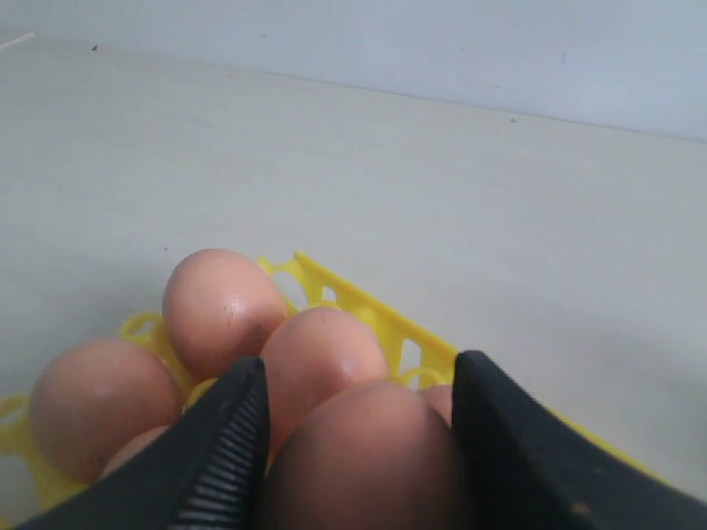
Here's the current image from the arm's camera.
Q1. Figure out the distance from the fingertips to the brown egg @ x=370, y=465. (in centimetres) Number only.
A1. 2.7

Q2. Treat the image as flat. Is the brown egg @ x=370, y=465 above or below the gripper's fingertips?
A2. below

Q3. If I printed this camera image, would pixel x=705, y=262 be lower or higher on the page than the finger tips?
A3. higher

